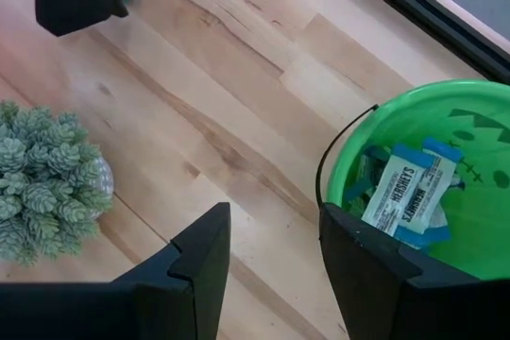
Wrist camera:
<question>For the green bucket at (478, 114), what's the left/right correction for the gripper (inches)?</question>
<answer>My estimate is 5.8 in right.</answer>
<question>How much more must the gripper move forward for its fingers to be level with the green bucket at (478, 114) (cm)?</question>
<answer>The green bucket at (478, 114) is 12.0 cm ahead.</answer>
